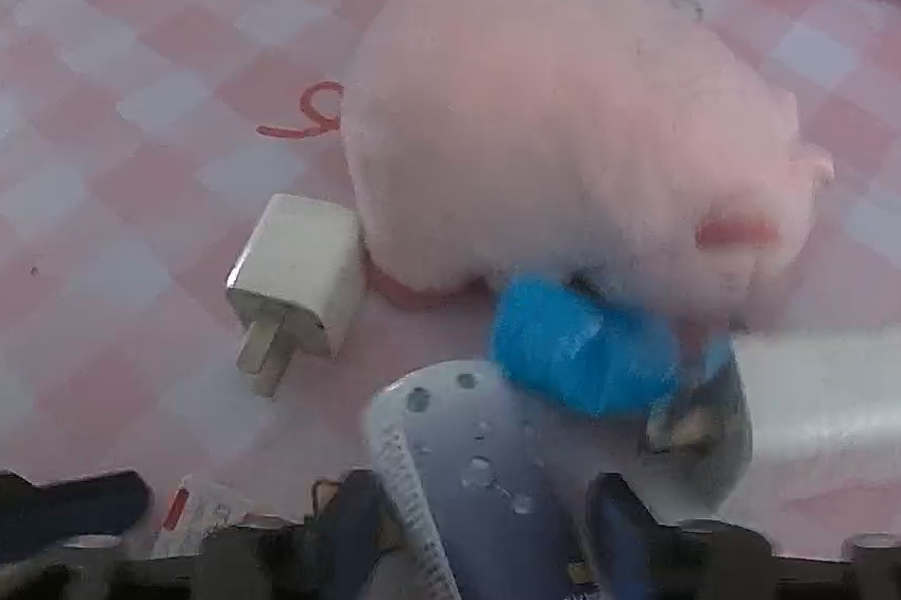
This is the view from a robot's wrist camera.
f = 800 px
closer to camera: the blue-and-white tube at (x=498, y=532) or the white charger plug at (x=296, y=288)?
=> The blue-and-white tube is in front.
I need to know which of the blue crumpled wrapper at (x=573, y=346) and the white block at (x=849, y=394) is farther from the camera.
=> Probably the blue crumpled wrapper.
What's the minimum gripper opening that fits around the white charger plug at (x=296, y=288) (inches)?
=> Probably around 1.2 in.
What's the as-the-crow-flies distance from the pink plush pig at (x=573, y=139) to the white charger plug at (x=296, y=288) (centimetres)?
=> Just about 6.9 cm.
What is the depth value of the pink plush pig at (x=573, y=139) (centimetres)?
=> 15.3 cm from the camera.
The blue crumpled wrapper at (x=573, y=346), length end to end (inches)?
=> It's 1.6 in long.
